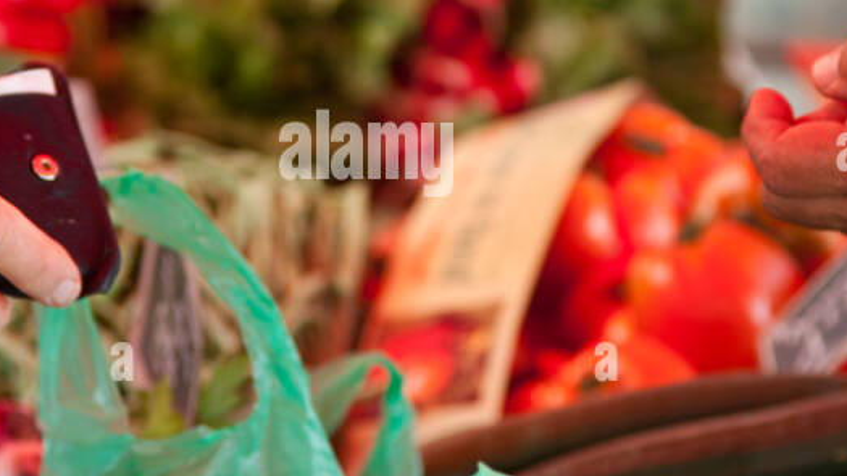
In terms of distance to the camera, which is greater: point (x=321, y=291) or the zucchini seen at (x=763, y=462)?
point (x=321, y=291)
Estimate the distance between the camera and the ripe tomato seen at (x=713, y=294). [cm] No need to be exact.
143 cm
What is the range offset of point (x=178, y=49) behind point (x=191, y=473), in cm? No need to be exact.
71 cm
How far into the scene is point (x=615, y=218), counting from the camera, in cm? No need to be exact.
151 cm
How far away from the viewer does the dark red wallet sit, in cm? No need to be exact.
95 cm
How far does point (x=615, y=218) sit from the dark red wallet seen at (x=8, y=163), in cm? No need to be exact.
62 cm
